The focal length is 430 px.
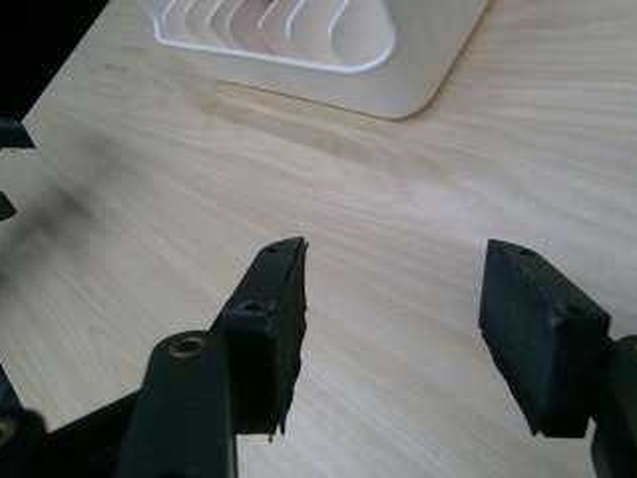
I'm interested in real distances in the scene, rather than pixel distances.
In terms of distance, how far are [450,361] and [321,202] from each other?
11.3cm

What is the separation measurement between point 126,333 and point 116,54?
13.27 inches

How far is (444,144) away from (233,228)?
136 millimetres

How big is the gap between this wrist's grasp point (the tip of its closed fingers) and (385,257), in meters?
0.098

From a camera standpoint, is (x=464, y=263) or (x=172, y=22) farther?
(x=172, y=22)

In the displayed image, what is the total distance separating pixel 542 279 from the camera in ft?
0.250

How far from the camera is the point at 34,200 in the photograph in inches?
17.31

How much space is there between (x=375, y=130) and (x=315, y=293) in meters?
0.097

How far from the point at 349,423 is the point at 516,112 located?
16.3cm

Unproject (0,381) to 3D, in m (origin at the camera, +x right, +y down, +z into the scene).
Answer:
(-0.896, 0.404, 1.286)

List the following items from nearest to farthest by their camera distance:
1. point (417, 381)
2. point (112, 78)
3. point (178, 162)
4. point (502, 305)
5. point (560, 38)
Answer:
point (502, 305) → point (417, 381) → point (560, 38) → point (178, 162) → point (112, 78)

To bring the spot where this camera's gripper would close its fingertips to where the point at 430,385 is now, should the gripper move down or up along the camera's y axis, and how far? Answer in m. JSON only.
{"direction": "down", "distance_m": 0.051}

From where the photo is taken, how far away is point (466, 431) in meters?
0.160

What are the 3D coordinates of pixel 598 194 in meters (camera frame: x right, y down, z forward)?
(0.114, -0.018, 0.166)

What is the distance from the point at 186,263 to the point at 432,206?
0.537 ft

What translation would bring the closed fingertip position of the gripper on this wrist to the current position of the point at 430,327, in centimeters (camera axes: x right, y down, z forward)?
(3.1, 3.0, 7.1)

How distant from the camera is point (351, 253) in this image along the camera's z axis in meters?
0.219

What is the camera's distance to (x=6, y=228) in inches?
17.72

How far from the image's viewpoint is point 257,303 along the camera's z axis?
0.246 feet

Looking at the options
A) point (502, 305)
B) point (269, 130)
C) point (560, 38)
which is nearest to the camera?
point (502, 305)

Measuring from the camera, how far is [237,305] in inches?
2.93

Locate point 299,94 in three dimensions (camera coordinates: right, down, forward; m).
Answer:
(-0.011, -0.089, 0.268)

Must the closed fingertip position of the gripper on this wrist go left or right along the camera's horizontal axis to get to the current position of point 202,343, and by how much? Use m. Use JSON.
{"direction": "left", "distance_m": 0.036}

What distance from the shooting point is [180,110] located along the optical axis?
1.190 feet

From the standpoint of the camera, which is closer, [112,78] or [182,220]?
[182,220]

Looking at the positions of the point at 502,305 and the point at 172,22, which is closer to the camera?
the point at 502,305

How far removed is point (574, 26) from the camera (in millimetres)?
201
